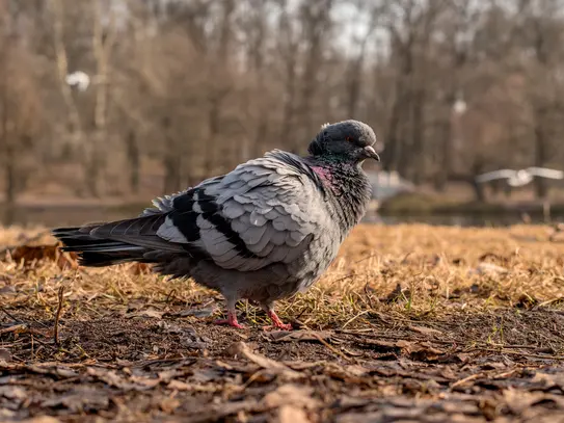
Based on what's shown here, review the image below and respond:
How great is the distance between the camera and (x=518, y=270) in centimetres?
464

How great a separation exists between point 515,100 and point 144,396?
2986 centimetres

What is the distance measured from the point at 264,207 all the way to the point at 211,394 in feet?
4.33

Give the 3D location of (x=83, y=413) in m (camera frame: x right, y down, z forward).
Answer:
(-0.56, 0.57, 2.02)

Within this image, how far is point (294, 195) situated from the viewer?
11.0ft

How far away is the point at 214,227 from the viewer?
3354 mm

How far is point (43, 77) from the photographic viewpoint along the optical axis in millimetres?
26960

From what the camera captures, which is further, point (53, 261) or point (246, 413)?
point (53, 261)

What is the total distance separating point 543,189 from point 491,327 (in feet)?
90.4

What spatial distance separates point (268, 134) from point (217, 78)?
512cm

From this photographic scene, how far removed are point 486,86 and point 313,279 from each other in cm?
3165

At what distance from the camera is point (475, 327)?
11.3 feet

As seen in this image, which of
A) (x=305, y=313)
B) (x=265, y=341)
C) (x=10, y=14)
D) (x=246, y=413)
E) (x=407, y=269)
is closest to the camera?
(x=246, y=413)

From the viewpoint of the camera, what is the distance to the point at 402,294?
3896 mm

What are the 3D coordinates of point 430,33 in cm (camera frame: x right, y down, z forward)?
(703, -841, 3365)

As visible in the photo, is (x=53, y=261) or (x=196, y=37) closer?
(x=53, y=261)

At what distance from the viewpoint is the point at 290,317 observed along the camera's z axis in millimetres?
3727

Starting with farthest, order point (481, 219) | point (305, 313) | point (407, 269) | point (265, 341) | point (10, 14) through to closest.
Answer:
1. point (10, 14)
2. point (481, 219)
3. point (407, 269)
4. point (305, 313)
5. point (265, 341)

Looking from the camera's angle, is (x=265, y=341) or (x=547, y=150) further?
(x=547, y=150)

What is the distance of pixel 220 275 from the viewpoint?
11.3 feet

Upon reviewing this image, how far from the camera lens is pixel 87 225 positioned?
3.46m

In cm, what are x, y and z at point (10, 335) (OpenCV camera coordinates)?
(-123, 56, 322)

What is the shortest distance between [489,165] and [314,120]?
8676 mm
